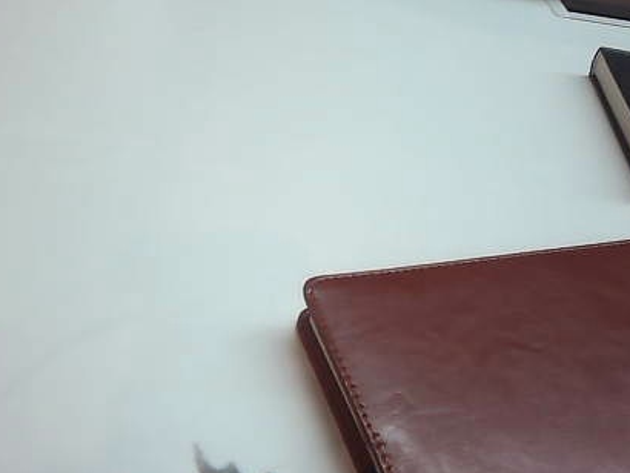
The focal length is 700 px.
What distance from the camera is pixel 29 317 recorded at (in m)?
0.271

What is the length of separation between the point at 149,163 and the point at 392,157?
138mm

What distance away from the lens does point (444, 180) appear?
39.4cm

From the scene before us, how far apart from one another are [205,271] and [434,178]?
15.2 cm

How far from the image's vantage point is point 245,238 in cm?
32.8

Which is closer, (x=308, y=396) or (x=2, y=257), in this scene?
(x=308, y=396)

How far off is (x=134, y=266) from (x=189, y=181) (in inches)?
2.79

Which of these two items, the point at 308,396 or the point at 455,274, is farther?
the point at 455,274

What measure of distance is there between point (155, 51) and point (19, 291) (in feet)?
0.785

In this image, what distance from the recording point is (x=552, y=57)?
56.6 centimetres

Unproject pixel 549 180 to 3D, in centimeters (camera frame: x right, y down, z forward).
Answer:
(13.8, -3.3, 41.0)

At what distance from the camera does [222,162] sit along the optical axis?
1.235 feet

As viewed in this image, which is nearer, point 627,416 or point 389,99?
point 627,416

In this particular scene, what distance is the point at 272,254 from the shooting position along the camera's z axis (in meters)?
0.321

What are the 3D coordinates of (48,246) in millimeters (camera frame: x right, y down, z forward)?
(-116, 4, 304)

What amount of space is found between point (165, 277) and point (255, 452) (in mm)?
93

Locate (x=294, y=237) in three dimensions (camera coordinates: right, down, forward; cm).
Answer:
(-1.0, 0.0, 33.4)

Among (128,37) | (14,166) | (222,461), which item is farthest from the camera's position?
(128,37)

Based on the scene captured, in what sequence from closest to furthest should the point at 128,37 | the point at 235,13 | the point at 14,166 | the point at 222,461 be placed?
1. the point at 222,461
2. the point at 14,166
3. the point at 128,37
4. the point at 235,13

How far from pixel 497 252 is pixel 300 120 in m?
0.149

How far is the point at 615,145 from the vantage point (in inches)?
18.08

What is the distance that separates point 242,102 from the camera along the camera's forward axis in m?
0.432

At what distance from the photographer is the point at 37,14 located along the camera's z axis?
19.17 inches
